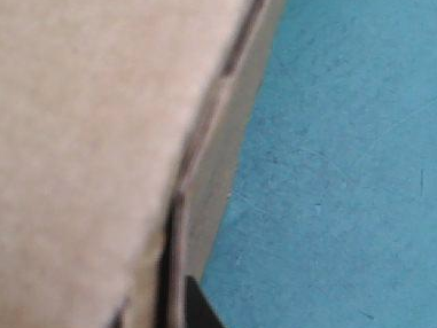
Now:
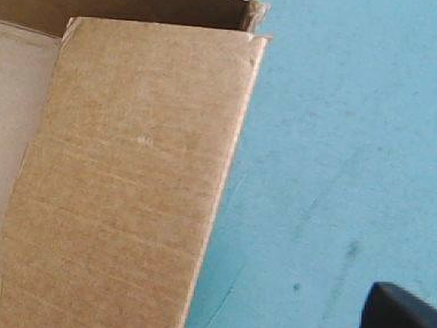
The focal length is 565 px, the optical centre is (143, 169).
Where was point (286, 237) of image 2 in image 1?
out of view
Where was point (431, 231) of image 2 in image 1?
out of view
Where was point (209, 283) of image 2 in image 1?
[432, 285]
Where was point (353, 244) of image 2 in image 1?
out of view
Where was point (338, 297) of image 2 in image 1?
out of view
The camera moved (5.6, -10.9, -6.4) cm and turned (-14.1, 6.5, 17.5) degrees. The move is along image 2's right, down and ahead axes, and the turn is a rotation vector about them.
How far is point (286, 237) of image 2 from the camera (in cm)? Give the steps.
Match in image 1: out of view, so can't triangulate
Depth by eye: about 31.7 cm
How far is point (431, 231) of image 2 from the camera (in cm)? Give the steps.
Match in image 1: out of view, so can't triangulate
Depth by eye: about 31.7 cm
